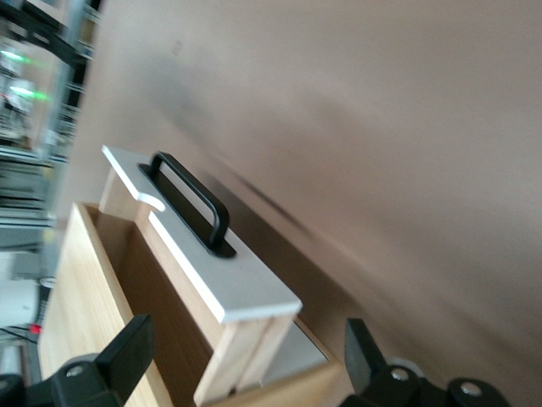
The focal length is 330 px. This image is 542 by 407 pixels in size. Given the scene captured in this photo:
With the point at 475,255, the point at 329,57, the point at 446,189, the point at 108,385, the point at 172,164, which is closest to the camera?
the point at 108,385

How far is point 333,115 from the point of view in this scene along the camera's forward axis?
403 millimetres

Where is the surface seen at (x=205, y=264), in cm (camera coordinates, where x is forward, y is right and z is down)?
(25.3, -5.2, 4.6)

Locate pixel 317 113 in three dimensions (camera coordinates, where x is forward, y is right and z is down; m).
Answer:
(0.422, 0.057, -0.118)

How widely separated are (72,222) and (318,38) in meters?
0.41

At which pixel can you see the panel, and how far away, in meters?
(220,264), 0.263 meters

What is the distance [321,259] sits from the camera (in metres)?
0.40

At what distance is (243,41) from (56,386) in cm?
55.8

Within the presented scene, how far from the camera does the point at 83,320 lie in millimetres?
364

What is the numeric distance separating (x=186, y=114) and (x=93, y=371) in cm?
61.1

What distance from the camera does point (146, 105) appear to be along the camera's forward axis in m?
0.80

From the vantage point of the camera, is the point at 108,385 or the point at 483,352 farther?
the point at 483,352

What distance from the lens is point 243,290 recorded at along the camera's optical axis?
244 mm

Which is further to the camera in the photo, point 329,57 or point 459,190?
point 329,57

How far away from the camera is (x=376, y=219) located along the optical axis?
34.9cm

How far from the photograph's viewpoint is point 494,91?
0.28 m

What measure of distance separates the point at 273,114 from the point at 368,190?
0.642 ft

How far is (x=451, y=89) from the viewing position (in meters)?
0.31
